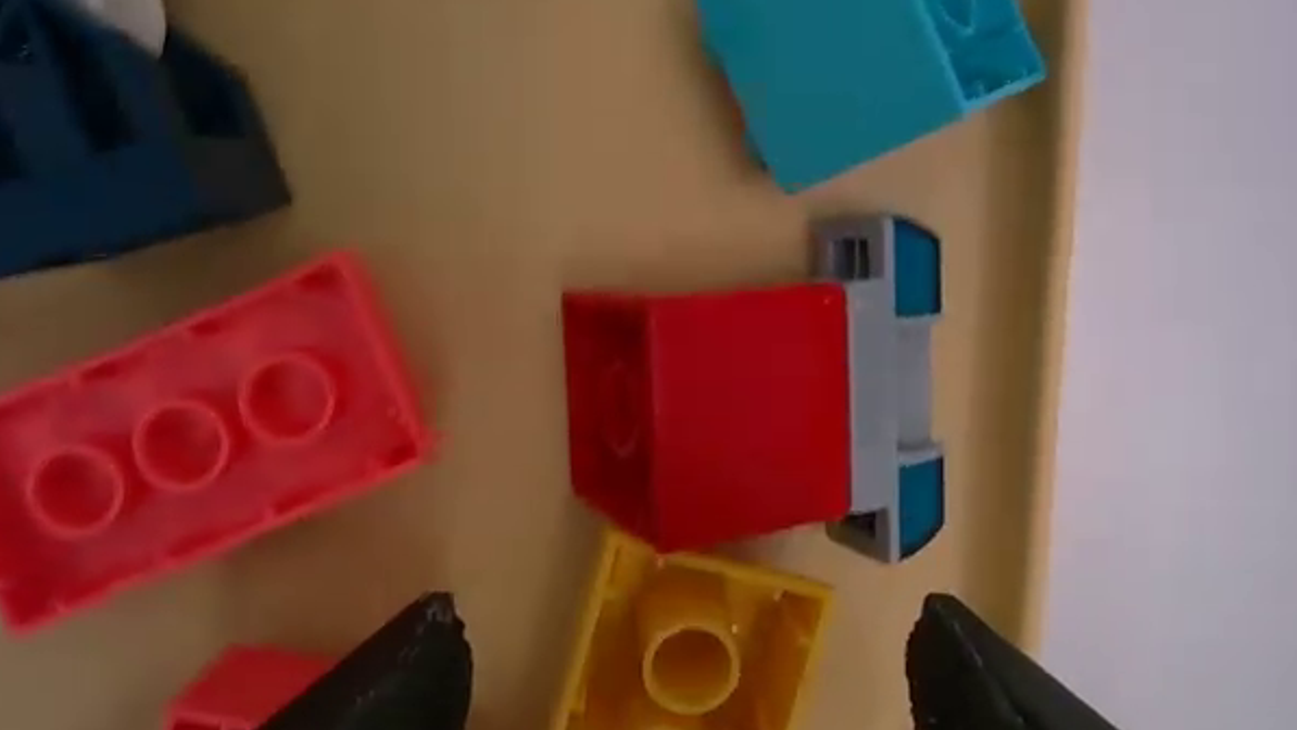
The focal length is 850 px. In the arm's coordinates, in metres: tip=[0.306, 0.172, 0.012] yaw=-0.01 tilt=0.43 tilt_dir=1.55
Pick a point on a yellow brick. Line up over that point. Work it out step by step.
Yellow brick: pixel (689, 663)
Where the gripper would land: (684, 583)
Gap right in the image ≈ 0.000 m
Gap up in the image ≈ -0.012 m
Image right, in the arm's axes = (cos(yaw), sin(yaw)) = (cos(-0.01), sin(-0.01)) = (1.000, -0.010)
Image up, in the arm's axes = (-sin(yaw), cos(yaw)) = (0.010, 1.000)
Move = gap right × image right + gap up × image up = 0.000 × (1.000, -0.010) + (-0.012) × (0.010, 1.000) = (0.000, -0.012) m
Target = tip + move = (0.306, 0.172) + (0.000, -0.012) = (0.306, 0.160) m
Length of the move = √(0.000² + (-0.012)²) = 0.012 m
Already lined up (within 0.02 m)? 0.012 < 0.02, so yes
